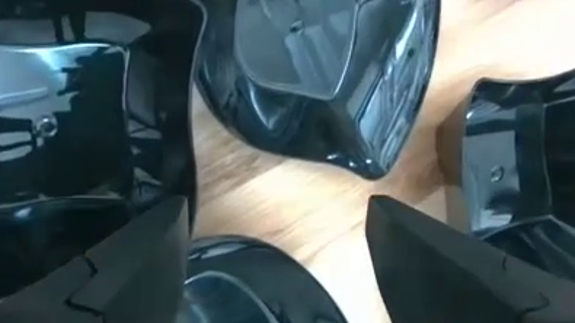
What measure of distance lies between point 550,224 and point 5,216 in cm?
21.1

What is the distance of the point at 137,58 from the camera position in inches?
5.95

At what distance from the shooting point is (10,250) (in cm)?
14.3

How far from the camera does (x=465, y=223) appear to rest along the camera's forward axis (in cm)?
18.0

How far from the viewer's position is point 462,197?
17.7cm

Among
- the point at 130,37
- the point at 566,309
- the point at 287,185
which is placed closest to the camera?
the point at 566,309

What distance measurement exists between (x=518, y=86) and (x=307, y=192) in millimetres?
94

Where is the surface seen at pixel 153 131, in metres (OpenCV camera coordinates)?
(-0.046, -0.010, 0.156)

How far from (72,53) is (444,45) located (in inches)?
5.51

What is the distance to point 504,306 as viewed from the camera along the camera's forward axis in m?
0.065

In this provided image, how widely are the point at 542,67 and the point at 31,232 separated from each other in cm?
21.0

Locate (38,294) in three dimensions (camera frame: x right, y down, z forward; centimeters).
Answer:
(-3.3, 1.8, 5.9)

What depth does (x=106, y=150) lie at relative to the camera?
15.6 centimetres

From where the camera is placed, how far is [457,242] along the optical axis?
0.084 metres

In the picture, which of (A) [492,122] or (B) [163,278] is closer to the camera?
(B) [163,278]

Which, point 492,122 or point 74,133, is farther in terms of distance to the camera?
point 492,122

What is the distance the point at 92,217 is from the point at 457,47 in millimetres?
154

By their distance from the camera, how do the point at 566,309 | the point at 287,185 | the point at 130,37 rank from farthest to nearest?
1. the point at 287,185
2. the point at 130,37
3. the point at 566,309

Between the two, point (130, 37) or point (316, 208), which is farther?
point (316, 208)

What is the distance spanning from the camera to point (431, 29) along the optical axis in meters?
0.160

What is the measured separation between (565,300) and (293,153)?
0.337 feet

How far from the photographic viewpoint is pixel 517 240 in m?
0.209

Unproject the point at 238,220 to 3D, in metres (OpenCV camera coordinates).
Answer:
(-0.019, 0.022, 0.175)
